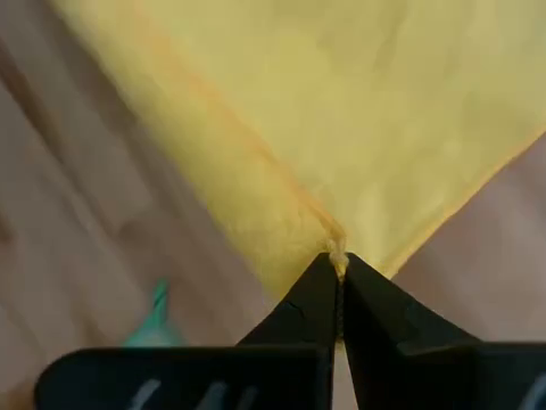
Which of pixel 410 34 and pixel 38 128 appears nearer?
pixel 410 34

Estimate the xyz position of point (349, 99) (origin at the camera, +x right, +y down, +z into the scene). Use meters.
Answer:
(0.041, -0.056, 0.196)

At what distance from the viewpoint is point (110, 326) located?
0.259 m

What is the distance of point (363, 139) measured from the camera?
19.6cm

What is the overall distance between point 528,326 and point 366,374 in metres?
0.180

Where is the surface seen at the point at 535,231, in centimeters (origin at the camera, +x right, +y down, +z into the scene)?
(14.7, 1.5, 19.5)

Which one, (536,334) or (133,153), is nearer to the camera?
(536,334)

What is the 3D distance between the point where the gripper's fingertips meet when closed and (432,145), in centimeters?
12.4

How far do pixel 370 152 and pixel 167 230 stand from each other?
13.8 centimetres

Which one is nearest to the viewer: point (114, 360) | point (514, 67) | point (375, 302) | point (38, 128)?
point (114, 360)

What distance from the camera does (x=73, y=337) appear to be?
0.266 metres

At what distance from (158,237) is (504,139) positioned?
0.217 m

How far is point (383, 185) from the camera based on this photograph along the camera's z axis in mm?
197

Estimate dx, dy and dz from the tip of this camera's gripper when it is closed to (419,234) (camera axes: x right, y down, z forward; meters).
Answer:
(0.061, -0.003, 0.092)

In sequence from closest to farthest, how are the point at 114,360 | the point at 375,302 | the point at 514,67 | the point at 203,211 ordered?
the point at 114,360, the point at 375,302, the point at 514,67, the point at 203,211

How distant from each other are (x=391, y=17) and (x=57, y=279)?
10.67 inches

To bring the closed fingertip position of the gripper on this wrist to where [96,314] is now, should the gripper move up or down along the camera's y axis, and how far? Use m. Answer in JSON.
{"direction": "down", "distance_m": 0.055}

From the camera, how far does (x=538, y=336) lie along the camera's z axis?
19.6 centimetres

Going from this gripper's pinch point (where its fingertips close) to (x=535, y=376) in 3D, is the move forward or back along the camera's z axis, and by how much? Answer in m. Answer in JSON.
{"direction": "back", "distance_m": 0.073}

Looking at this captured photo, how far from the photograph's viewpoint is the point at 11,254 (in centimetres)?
27.7

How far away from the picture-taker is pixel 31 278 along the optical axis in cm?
27.3

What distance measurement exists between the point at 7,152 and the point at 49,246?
2.89 inches

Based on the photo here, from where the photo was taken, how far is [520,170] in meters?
0.196

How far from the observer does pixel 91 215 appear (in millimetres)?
261

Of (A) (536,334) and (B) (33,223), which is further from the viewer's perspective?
(B) (33,223)

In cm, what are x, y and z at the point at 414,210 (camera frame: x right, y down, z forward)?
(7.8, 0.3, 19.7)

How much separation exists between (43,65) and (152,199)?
4.83 inches
